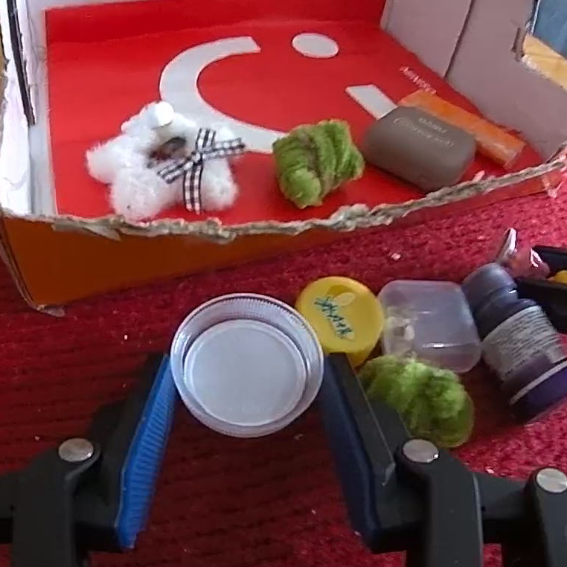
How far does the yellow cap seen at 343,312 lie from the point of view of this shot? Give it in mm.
141
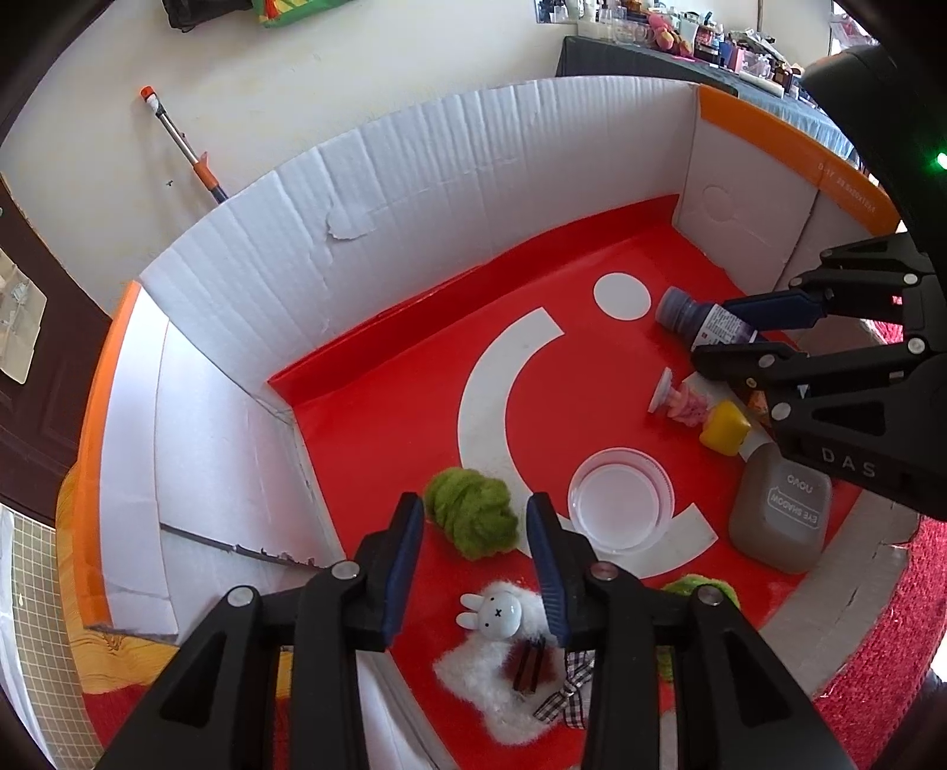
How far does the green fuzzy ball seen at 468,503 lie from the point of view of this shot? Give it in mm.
117
